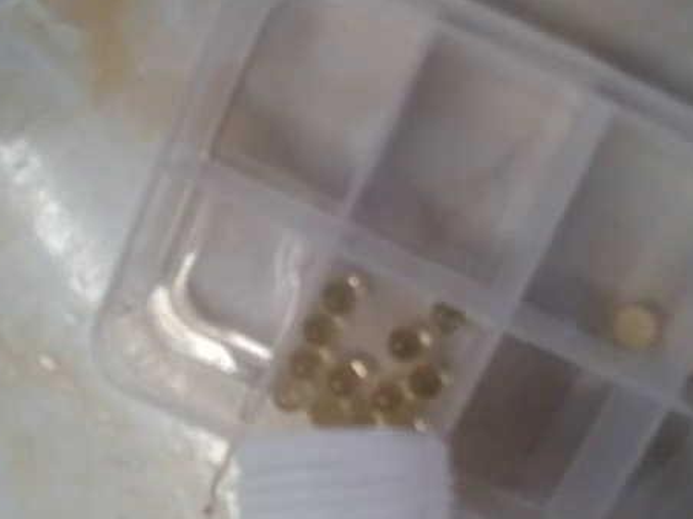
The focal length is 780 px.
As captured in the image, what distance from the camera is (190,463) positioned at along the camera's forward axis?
0.129m

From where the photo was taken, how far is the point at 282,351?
0.408ft

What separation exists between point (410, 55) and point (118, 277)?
0.059 m

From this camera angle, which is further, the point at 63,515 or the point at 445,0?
the point at 63,515

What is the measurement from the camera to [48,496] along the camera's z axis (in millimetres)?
134

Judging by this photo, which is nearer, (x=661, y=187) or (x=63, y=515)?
(x=661, y=187)

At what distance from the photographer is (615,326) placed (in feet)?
0.388

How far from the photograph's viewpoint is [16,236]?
126mm

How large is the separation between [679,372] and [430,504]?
0.197ft

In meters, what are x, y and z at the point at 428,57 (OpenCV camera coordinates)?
(0.012, -0.030, 0.114)

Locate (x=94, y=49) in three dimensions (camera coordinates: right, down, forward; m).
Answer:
(-0.040, -0.034, 0.119)

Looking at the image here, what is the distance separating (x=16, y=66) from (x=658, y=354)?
0.114m

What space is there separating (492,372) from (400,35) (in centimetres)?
5.4

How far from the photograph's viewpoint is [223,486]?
0.425 feet

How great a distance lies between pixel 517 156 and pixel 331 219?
30 millimetres

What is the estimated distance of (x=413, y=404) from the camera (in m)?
0.123

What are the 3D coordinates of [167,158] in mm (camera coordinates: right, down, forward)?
(-28, -16, 121)

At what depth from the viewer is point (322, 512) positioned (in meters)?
0.076

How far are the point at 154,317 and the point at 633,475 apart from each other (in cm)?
8.3

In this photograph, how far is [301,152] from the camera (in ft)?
0.389
